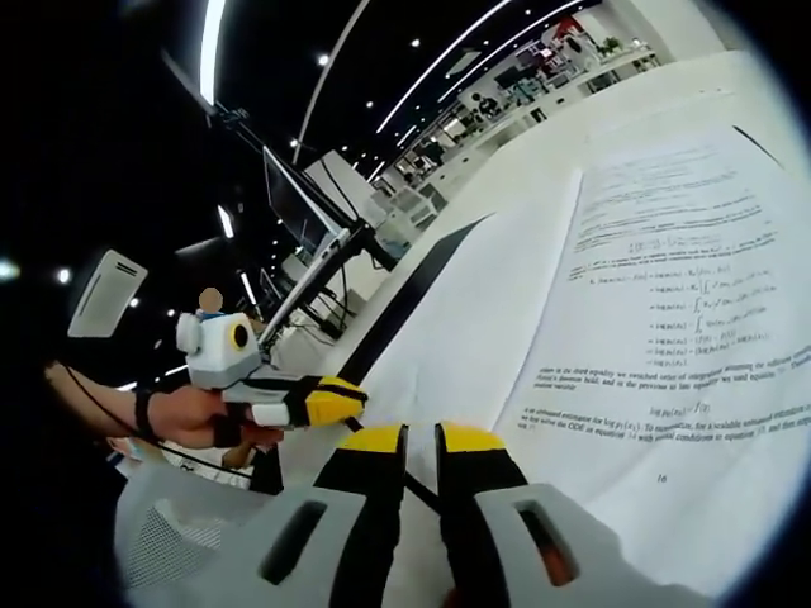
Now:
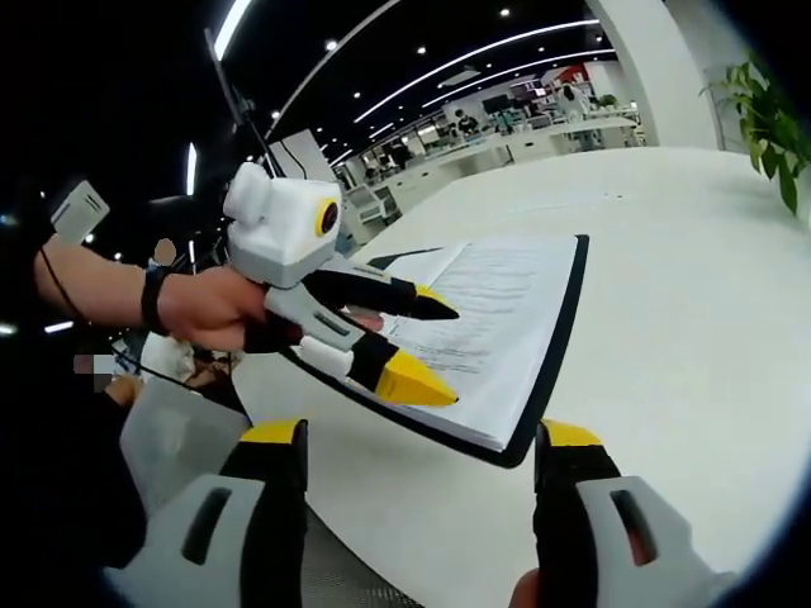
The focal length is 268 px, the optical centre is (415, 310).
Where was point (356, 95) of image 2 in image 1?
[369, 105]
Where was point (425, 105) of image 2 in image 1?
[440, 99]
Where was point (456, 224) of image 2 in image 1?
[541, 167]
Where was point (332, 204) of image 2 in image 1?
moved
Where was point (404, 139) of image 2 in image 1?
[432, 138]
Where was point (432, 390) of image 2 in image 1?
moved
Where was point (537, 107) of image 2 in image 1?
[550, 67]
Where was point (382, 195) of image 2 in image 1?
[427, 193]
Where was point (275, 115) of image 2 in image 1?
[294, 143]
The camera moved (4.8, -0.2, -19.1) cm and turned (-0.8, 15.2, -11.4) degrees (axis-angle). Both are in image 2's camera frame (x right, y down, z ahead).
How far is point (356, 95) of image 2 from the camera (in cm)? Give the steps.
Match in image 1: (369, 105)
Lens distortion: too large to triangulate
Estimated depth ≈ 373.6 cm
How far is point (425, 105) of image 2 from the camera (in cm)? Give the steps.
Match in image 1: (440, 99)
Lens distortion: too large to triangulate
Estimated depth ≈ 446.4 cm
